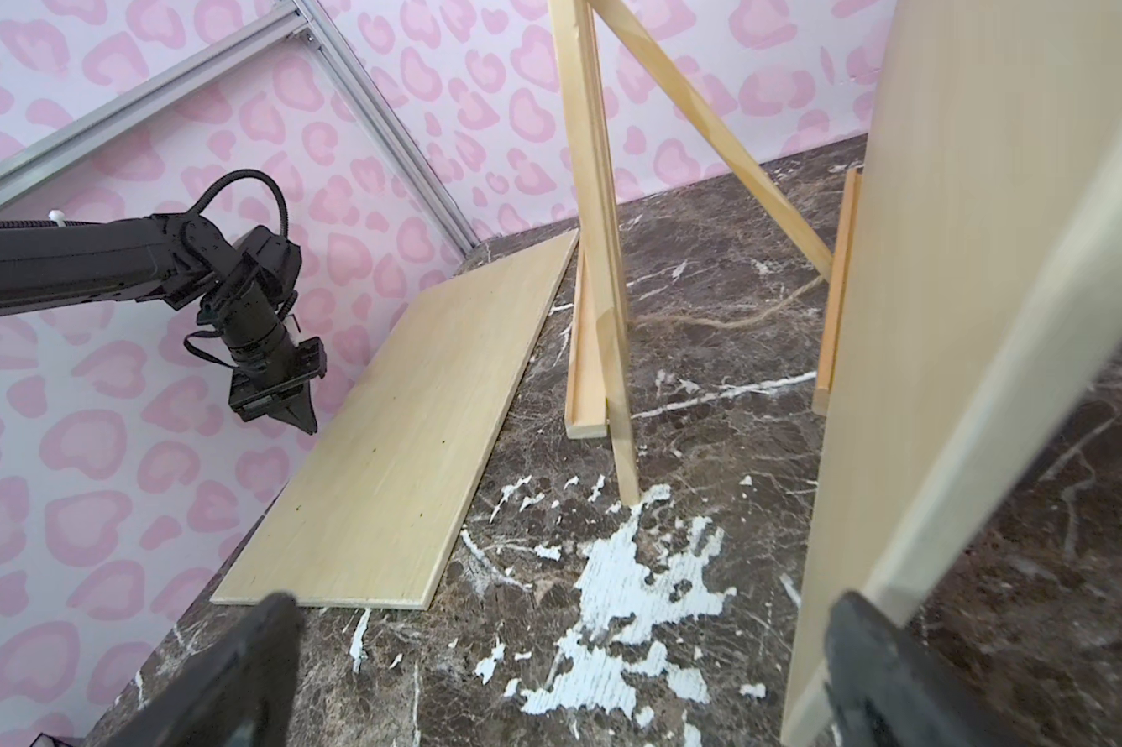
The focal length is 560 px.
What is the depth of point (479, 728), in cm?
31.1
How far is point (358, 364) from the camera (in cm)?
82.4
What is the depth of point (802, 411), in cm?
34.6
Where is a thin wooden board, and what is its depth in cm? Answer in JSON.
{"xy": [353, 540], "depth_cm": 48.9}
